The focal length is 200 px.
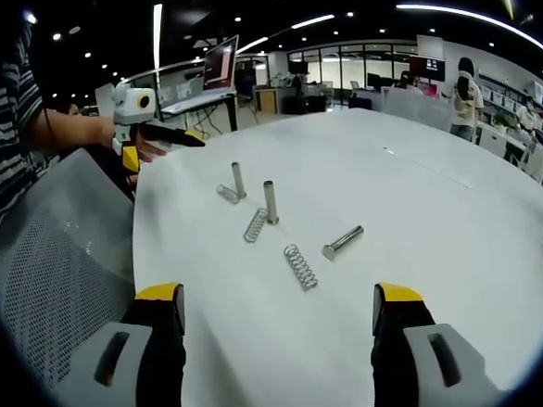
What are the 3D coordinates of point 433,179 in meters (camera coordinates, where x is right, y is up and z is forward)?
(0.334, 0.050, 0.303)

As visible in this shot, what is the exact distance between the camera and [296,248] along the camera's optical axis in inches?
8.43

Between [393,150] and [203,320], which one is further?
[393,150]

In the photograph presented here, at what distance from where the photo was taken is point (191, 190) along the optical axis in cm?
35.9

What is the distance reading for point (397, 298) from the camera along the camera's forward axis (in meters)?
0.076

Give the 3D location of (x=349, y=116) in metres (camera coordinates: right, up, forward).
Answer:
(0.384, 0.427, 0.845)

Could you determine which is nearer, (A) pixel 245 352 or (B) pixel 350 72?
(A) pixel 245 352

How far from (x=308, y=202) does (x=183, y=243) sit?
7.26 inches

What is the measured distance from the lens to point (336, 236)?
22.0 cm

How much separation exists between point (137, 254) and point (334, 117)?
0.905m

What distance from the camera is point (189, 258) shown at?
0.704ft

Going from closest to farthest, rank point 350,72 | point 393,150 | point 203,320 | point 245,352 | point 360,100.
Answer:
1. point 245,352
2. point 203,320
3. point 393,150
4. point 360,100
5. point 350,72

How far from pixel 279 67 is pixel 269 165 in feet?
21.848

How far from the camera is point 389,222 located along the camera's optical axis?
22.8cm

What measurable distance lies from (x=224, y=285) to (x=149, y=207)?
0.809ft

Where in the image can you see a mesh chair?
[52,261]

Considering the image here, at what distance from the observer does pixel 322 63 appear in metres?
4.949

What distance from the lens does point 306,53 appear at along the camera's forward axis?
4.964 metres
